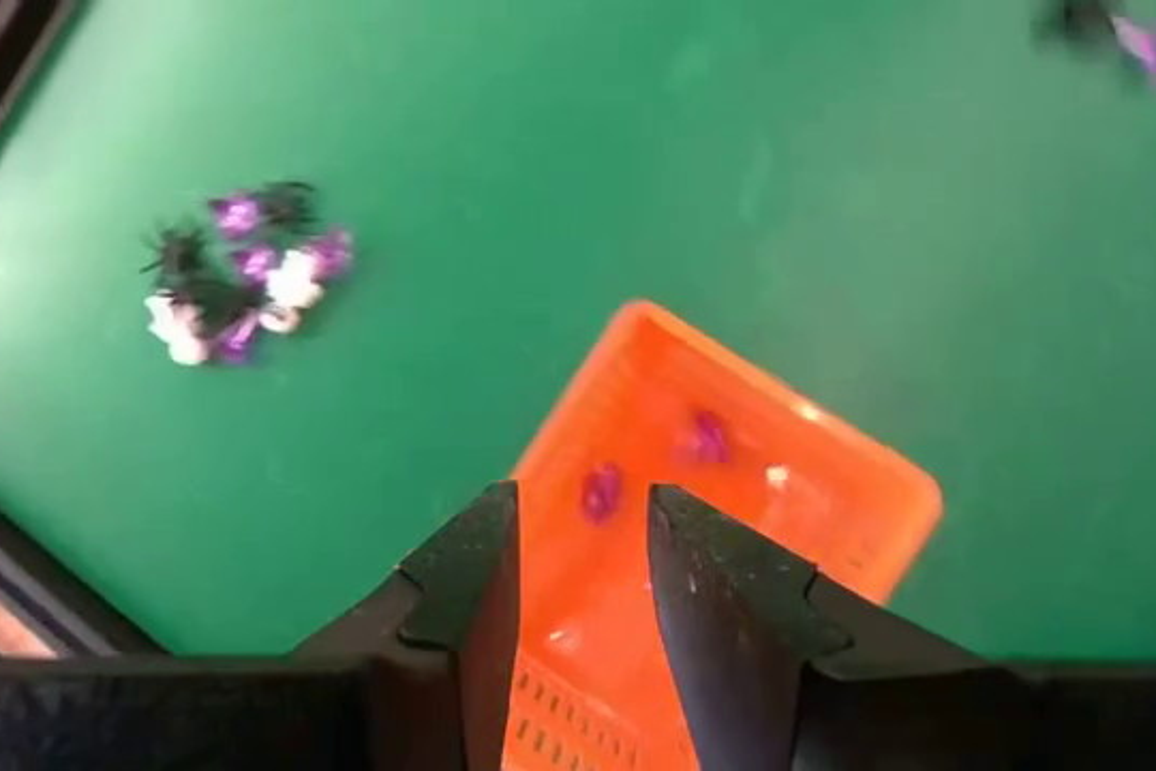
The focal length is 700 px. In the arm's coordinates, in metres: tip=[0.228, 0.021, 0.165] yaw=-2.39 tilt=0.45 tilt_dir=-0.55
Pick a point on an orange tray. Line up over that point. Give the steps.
Orange tray: pixel (823, 489)
Where the gripper would land: (604, 476)
Gap right in the image ≈ 0.082 m
Gap up in the image ≈ -0.005 m
Image right, in the arm's axes = (cos(yaw), sin(yaw)) = (cos(-2.39), sin(-2.39)) = (-0.731, -0.683)
Image up, in the arm's axes = (-sin(yaw), cos(yaw)) = (0.683, -0.731)
Move = gap right × image right + gap up × image up = 0.082 × (-0.731, -0.683) + (-0.005) × (0.683, -0.731) = (-0.063, -0.052) m
Target = tip + move = (0.228, 0.021) + (-0.063, -0.052) = (0.165, -0.031) m
Distance to move = √((-0.063)² + (-0.052)²) = 0.082 m
Lined up to begin with (within 0.02 m)? 0.082 ≥ 0.02, so no
